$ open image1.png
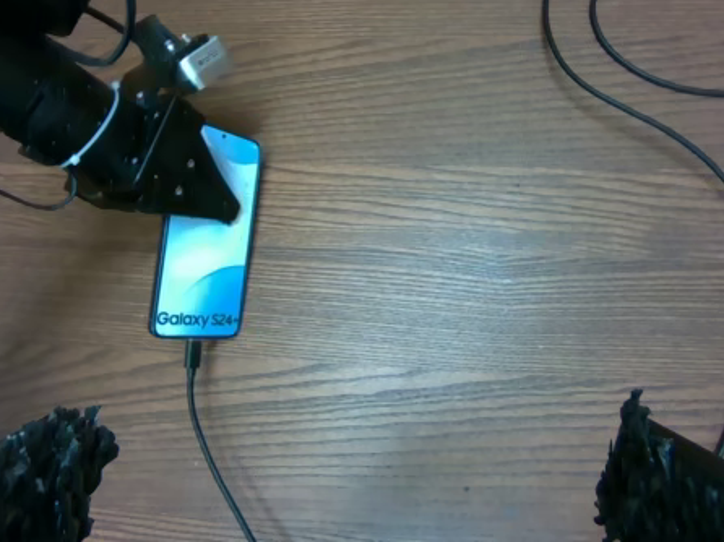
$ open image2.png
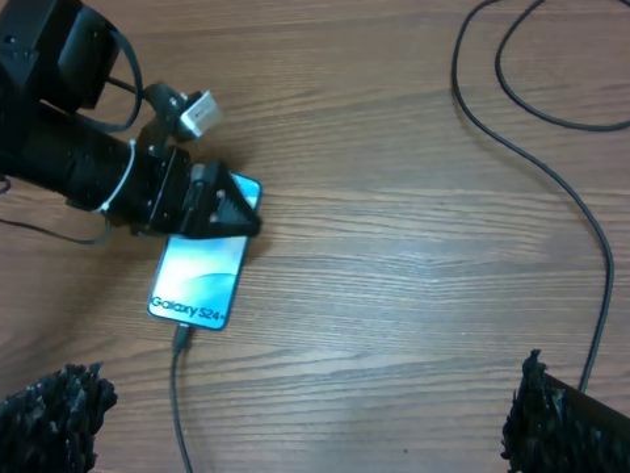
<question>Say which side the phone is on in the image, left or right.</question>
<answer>left</answer>
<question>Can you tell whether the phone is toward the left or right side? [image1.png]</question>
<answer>left</answer>
